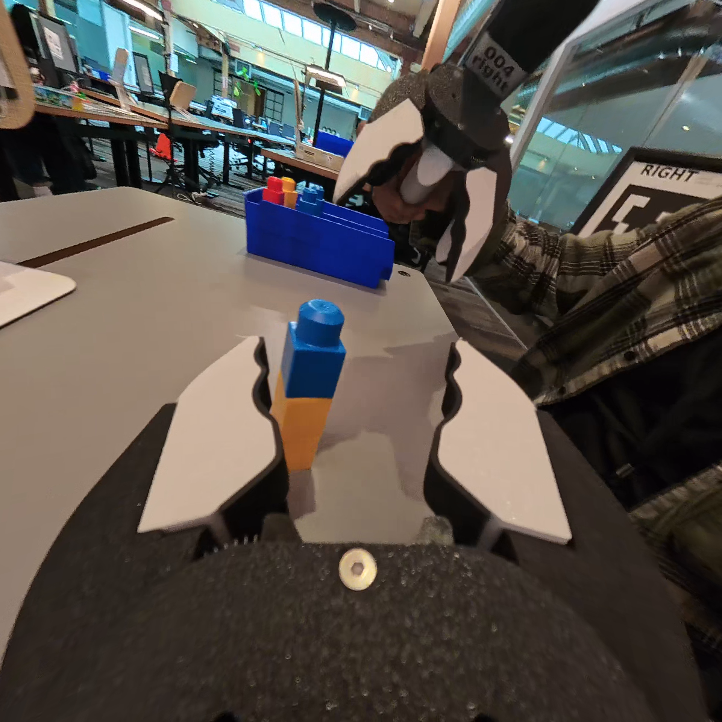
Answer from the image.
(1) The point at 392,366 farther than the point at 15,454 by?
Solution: About 212 mm.
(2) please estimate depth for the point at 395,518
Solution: About 225 mm.
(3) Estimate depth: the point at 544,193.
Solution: About 3361 mm.
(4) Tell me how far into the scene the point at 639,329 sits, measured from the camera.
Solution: About 351 mm.
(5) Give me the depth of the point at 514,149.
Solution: About 3683 mm.
